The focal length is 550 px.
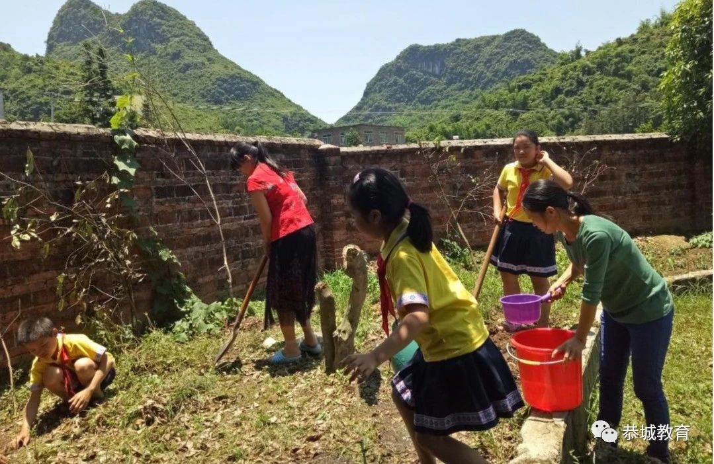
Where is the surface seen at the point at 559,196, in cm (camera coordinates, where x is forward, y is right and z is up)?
(249, 91, 16)

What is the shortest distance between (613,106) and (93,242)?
48160 millimetres

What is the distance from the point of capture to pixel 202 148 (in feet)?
18.4

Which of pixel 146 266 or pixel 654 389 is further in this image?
pixel 146 266

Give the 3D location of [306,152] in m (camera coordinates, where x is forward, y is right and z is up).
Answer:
(6.87, -0.63, 0.99)

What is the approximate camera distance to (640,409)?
11.1 feet

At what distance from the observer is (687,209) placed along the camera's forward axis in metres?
8.56

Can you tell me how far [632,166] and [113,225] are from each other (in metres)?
7.25

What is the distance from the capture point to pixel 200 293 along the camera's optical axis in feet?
18.3

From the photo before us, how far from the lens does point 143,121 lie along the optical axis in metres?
5.27

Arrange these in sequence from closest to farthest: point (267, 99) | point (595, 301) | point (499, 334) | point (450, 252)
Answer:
point (595, 301) < point (499, 334) < point (450, 252) < point (267, 99)

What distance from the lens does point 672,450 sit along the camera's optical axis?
288 cm

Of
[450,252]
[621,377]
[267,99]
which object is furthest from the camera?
[267,99]

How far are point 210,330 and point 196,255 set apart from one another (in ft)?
3.01

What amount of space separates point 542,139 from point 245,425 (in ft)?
19.8

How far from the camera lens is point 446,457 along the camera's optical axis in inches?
81.9

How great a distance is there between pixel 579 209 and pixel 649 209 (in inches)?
268

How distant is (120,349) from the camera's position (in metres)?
4.51

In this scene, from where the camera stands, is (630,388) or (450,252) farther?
(450,252)

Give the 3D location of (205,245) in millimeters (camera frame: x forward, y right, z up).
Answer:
(5617, -1542, -138)

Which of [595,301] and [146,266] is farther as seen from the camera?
[146,266]

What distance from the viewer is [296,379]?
155 inches

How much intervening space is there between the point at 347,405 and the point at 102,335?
2300 millimetres
